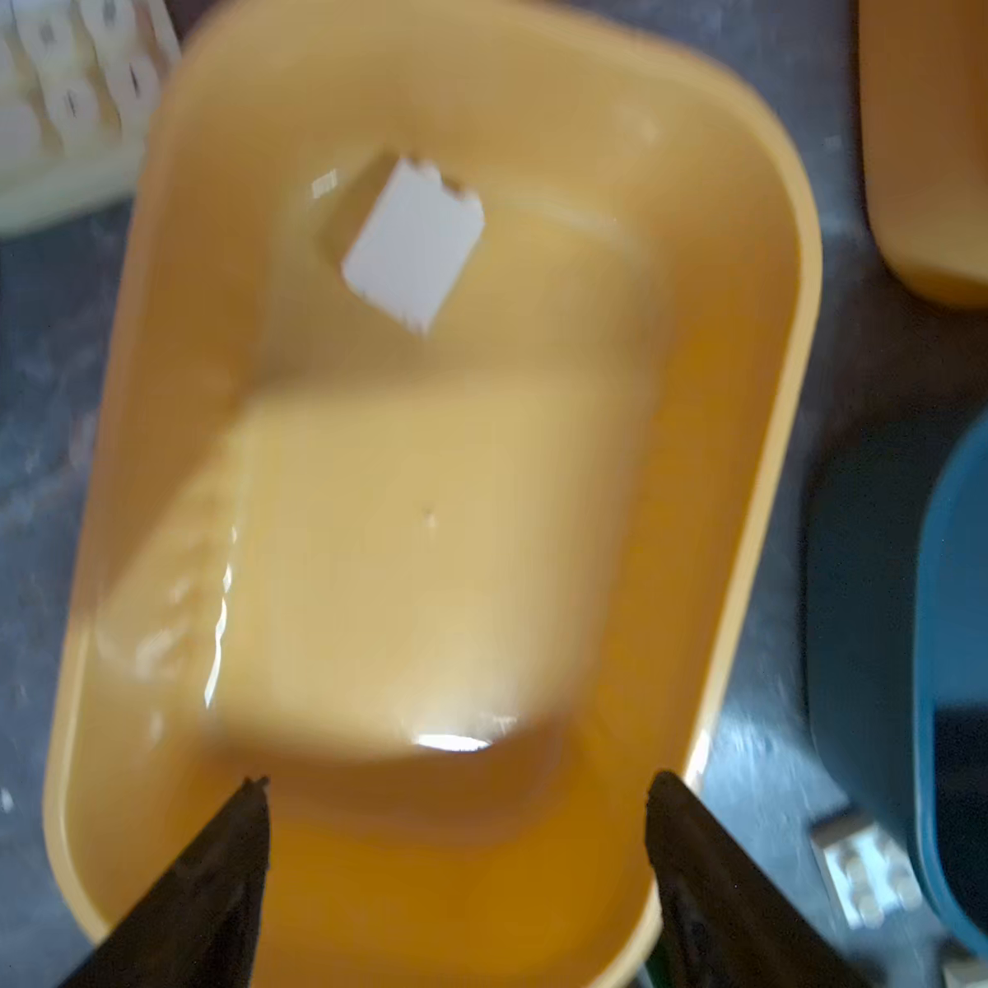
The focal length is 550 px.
In the eye-in-hand camera, the up/down gap between the gripper's aim and the cream calculator near column 18, row 104 is 0.109m up.
To be in line with the cream calculator near column 18, row 104, the fingertips should slide 0.125m left.
Ignoring sideways offset, the cream calculator near column 18, row 104 is ahead of the fingertips along the gripper's pointing direction by 0.124m.
